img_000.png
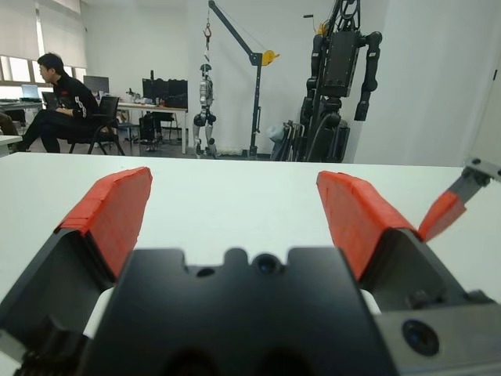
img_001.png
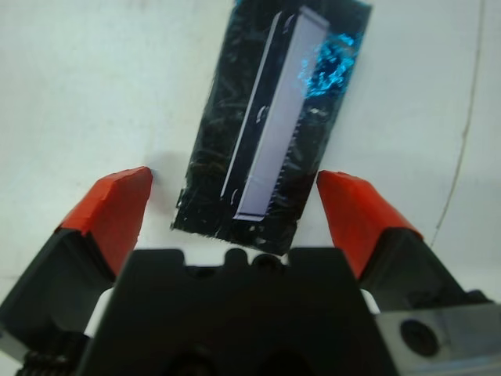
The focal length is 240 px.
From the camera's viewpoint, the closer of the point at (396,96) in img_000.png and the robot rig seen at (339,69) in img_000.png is the robot rig seen at (339,69) in img_000.png.
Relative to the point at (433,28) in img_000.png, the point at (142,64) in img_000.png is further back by 5 ft.
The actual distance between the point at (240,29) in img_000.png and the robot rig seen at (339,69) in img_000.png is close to 5 ft.
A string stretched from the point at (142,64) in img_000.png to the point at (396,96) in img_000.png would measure 12 ft.
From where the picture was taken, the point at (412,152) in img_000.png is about 10 ft away.
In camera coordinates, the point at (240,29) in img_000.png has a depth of 10 ft.
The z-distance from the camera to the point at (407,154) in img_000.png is 10 ft.
